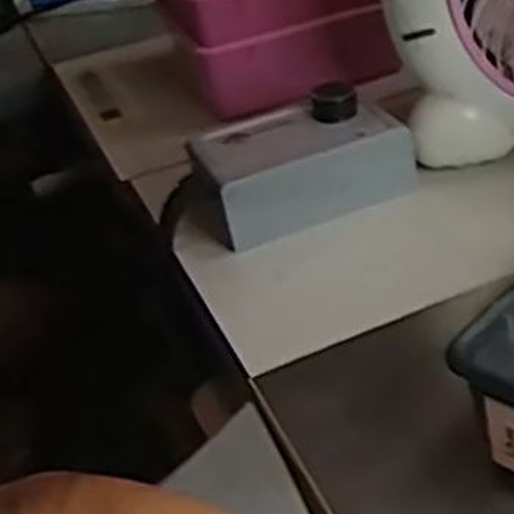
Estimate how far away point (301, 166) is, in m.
0.61
